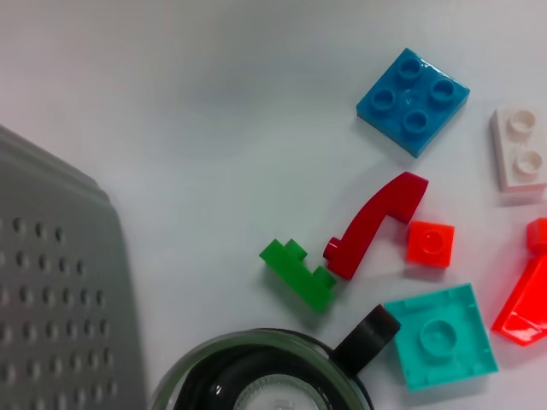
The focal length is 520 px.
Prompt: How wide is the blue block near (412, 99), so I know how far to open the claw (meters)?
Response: Somewhere near 0.032 m.

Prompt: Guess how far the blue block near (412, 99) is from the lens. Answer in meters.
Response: 0.207 m.

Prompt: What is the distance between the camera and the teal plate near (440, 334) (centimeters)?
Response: Maybe 18.8 cm.

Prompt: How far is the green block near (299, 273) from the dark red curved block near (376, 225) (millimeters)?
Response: Around 35 mm.

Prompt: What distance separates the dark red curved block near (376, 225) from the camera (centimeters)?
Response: It's roughly 19.9 cm from the lens.

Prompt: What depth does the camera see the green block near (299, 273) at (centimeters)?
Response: 19.8 cm.

